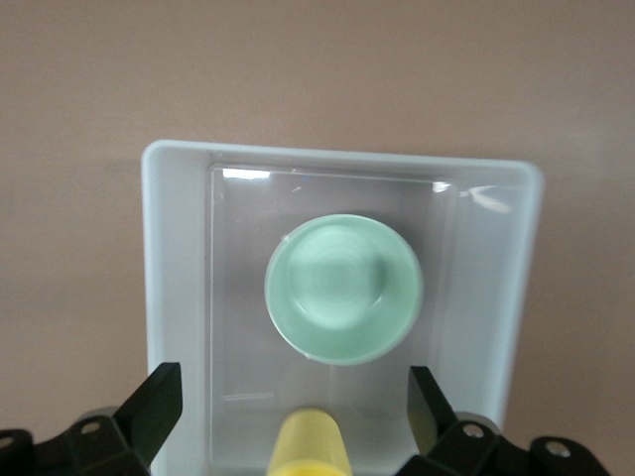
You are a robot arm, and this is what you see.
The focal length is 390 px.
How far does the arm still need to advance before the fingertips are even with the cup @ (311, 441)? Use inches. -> Around 5.5 inches forward.
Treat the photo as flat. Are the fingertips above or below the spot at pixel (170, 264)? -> The fingertips appear below the spot at pixel (170, 264) in the photo.
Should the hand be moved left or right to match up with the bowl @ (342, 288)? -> It's right for the bowl @ (342, 288).
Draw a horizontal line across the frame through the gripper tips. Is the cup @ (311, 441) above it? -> No.
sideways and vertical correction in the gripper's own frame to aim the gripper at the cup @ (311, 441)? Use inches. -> It's 0.1 inches right and 4.5 inches down.
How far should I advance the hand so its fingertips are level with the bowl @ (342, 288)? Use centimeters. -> Something like 18.5 centimeters.
